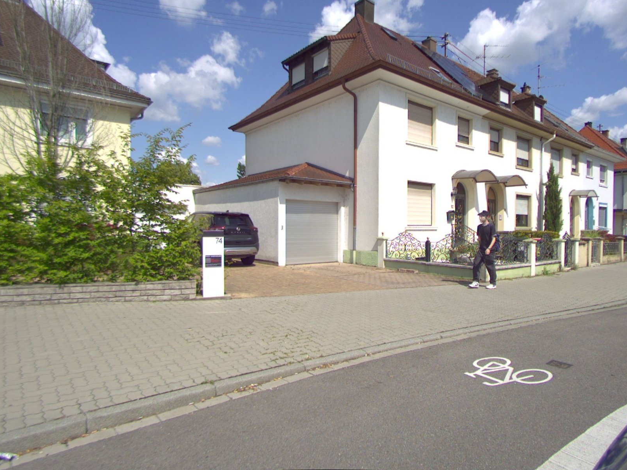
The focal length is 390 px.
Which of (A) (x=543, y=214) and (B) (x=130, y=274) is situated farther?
(A) (x=543, y=214)

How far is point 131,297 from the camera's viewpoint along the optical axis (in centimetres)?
663

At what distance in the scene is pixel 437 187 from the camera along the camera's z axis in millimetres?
14675

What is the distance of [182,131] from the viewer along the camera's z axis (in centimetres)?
681

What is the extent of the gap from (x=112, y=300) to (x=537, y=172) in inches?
806

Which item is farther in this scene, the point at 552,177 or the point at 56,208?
the point at 552,177

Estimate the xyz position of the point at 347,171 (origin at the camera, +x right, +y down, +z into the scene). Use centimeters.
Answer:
(124, -221, 1398)

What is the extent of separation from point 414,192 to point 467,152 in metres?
3.60

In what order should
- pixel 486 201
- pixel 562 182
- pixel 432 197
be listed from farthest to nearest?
pixel 562 182
pixel 486 201
pixel 432 197

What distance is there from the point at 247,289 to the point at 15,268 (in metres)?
3.80

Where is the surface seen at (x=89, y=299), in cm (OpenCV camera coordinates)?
(-362, 100, 647)

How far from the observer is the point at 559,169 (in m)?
21.8

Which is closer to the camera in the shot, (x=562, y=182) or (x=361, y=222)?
(x=361, y=222)

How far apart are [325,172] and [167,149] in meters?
8.33

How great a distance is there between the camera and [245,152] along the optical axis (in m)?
20.2

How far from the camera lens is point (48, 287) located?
633 cm

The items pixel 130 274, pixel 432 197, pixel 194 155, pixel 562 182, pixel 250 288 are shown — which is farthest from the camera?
pixel 562 182

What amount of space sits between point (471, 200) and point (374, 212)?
583 centimetres

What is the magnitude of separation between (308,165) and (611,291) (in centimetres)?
1062

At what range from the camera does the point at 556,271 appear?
1169 centimetres

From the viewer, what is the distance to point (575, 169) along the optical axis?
2307 cm

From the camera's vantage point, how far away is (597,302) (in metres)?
7.69

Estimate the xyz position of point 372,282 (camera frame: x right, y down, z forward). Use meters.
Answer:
(1.42, 1.10, 9.25)
